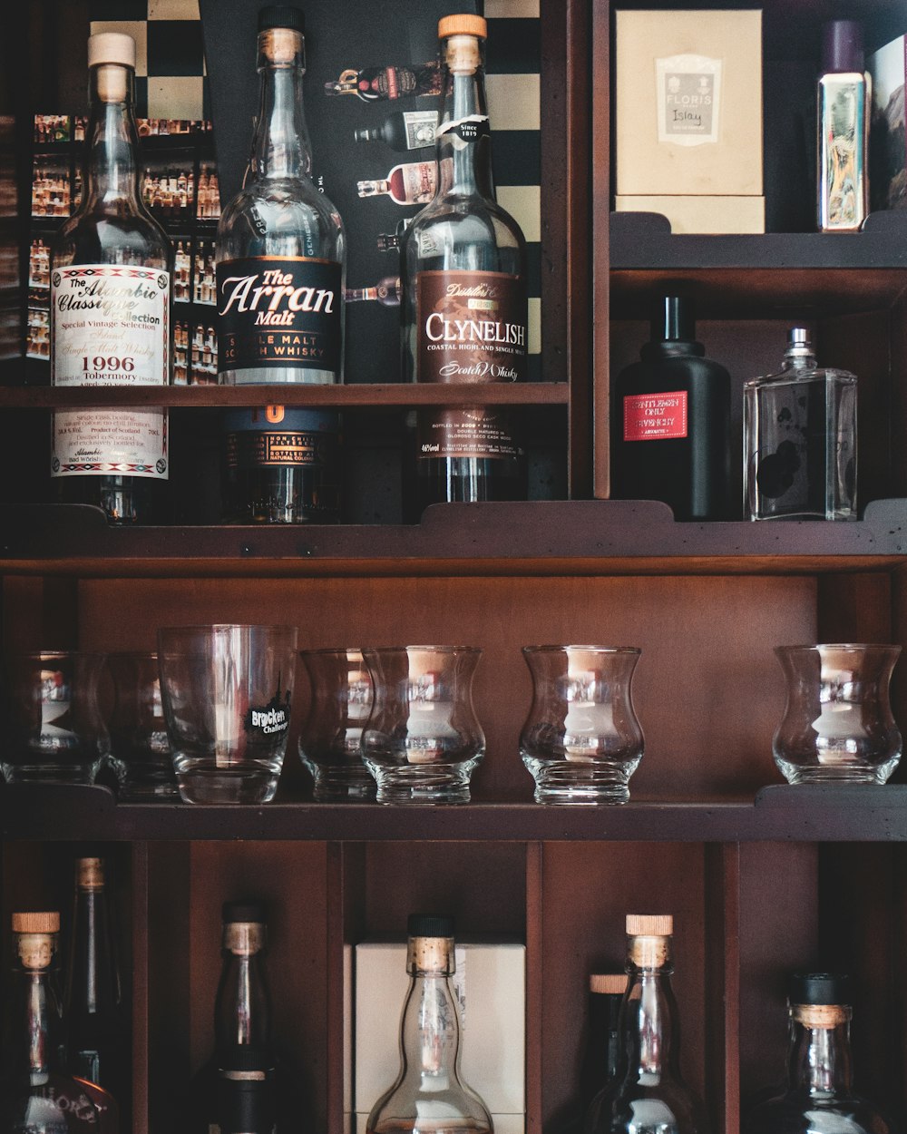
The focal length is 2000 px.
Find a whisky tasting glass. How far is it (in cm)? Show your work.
Pixel: (228, 708)
Opposite edges: (226, 624), (228, 803)
Size in the image = √((228 - 226)² + (803 - 624)²) = 179 px
True size ≈ 10.2 cm
Distance from the camera = focal length × true size / size in the image = 2000 × 10.2 / 179 = 114.0 cm
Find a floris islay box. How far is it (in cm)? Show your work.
Pixel: (690, 118)
Opposite edges: (681, 12), (702, 231)
Size in the image = √((702 - 681)² + (231 - 12)²) = 220 px
True size ≈ 13.1 cm
Distance from the camera = focal length × true size / size in the image = 2000 × 13.1 / 220 = 119.1 cm
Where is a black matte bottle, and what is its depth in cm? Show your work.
Pixel: (672, 422)
Opposite edges: (668, 298), (677, 517)
Size in the image = √((677 - 668)² + (517 - 298)²) = 219 px
True size ≈ 13.1 cm
Distance from the camera = focal length × true size / size in the image = 2000 × 13.1 / 219 = 119.6 cm
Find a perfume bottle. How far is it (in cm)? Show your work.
Pixel: (843, 128)
Opposite edges: (843, 19), (843, 230)
Size in the image = 230 - 19 = 211 px
True size ≈ 12.5 cm
Distance from the camera = focal length × true size / size in the image = 2000 × 12.5 / 211 = 118.5 cm
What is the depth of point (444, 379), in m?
1.17
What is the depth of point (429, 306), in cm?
116.8
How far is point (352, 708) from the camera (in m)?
1.18
